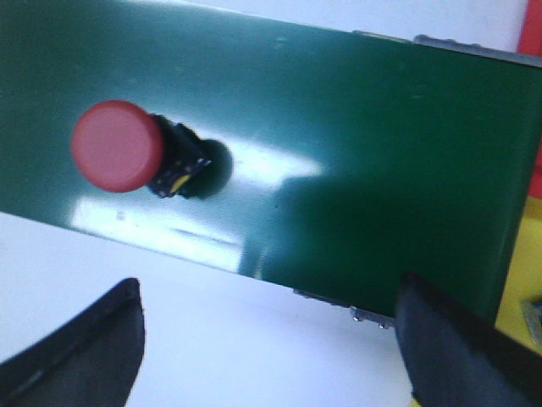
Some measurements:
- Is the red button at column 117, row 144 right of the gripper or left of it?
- Left
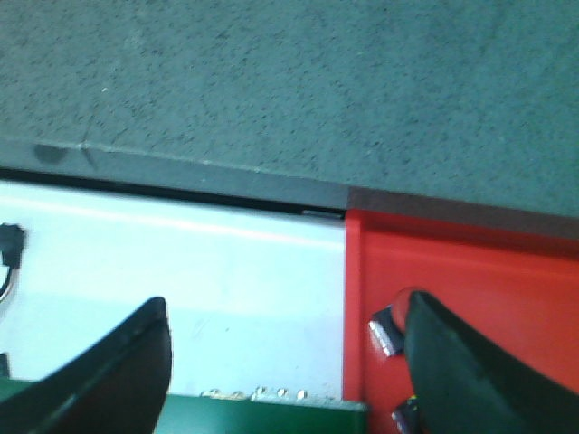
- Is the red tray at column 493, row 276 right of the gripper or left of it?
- Right
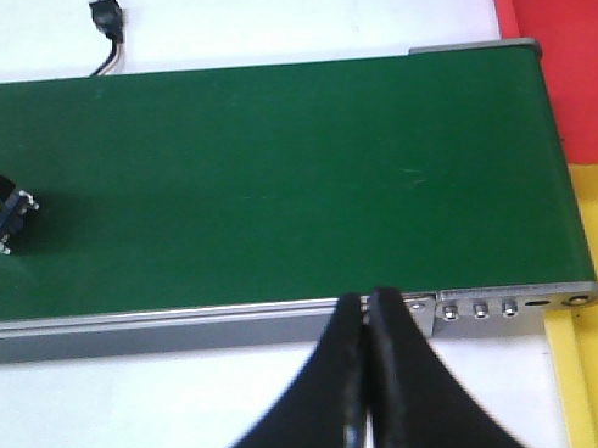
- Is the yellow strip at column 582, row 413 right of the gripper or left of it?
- Right
